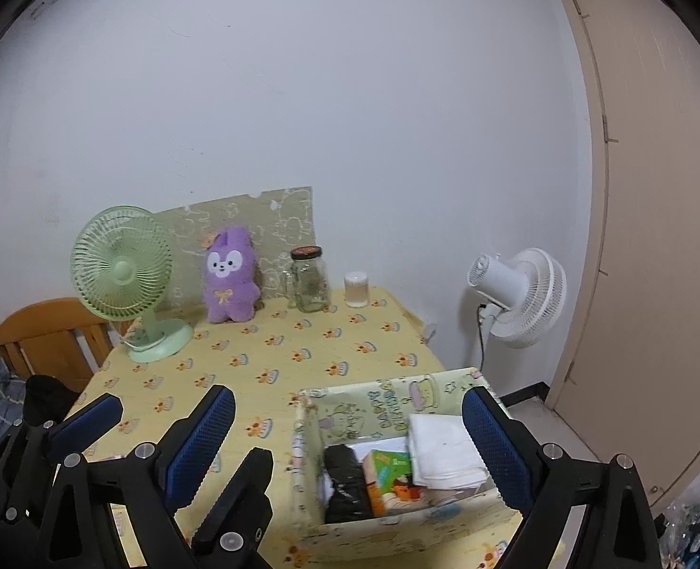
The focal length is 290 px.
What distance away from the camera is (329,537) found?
0.138 meters

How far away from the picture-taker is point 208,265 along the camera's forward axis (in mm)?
640

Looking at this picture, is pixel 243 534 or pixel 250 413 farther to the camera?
pixel 250 413

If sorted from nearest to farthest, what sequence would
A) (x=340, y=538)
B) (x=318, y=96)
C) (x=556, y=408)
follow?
1. (x=340, y=538)
2. (x=318, y=96)
3. (x=556, y=408)

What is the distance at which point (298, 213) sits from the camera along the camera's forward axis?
0.717m

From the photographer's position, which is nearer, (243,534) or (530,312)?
(243,534)

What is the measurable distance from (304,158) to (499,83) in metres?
0.657

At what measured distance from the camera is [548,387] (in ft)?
3.814

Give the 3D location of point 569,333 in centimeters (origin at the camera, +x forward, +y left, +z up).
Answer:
(102.4, -98.1, -19.5)

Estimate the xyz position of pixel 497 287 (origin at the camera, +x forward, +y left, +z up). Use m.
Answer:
(0.687, -0.377, -0.001)

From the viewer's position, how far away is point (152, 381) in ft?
1.444

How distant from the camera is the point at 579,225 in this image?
88.5 cm

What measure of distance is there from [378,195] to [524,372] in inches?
39.86

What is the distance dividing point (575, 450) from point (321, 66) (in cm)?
170.2

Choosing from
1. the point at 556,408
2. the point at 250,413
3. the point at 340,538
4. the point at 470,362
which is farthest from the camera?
the point at 556,408

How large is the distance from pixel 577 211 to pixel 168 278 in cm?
133.2

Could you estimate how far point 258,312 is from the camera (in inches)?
27.45

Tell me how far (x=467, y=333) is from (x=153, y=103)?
3.933 feet

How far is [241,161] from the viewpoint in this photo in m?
0.642

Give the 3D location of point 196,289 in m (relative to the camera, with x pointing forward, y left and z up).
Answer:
(0.723, 0.419, -0.007)

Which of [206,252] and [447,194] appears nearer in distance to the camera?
[206,252]

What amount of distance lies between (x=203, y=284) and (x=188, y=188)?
0.854ft

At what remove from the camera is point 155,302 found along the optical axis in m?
0.488
